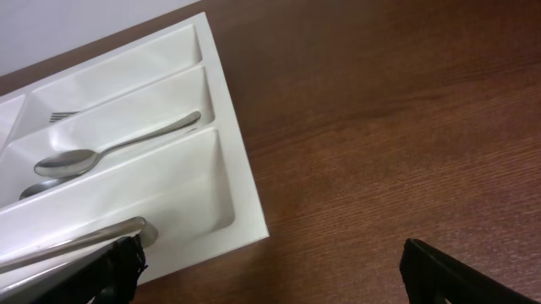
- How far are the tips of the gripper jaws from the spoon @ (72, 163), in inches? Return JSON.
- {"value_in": 12.1}
